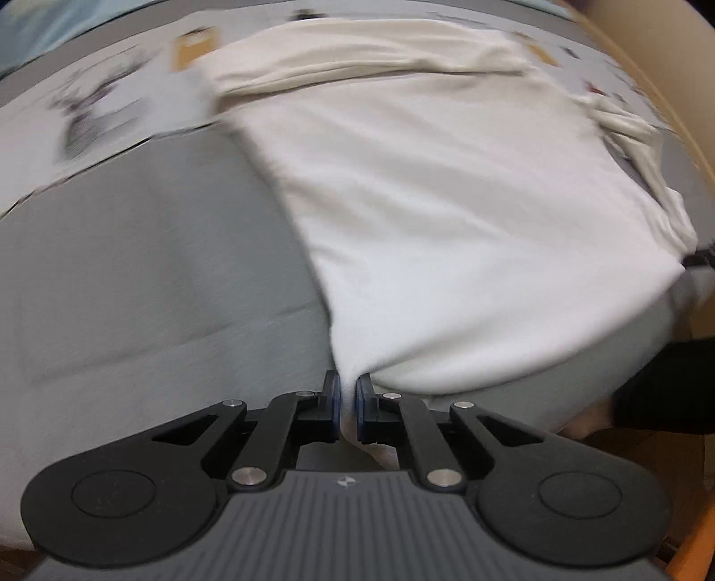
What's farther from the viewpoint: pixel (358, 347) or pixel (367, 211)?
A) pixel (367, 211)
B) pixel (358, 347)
A)
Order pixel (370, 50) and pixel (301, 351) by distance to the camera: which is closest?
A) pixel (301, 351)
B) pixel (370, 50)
A)
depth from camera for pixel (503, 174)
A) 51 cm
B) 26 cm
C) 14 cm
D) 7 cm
B)
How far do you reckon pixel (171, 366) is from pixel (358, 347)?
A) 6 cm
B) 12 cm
B)
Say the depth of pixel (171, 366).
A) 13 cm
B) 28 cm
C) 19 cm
C)
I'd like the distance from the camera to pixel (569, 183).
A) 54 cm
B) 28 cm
B)
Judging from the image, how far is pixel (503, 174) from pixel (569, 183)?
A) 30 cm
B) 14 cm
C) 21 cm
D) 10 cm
D)
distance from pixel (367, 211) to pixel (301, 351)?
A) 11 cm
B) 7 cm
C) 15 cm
A)
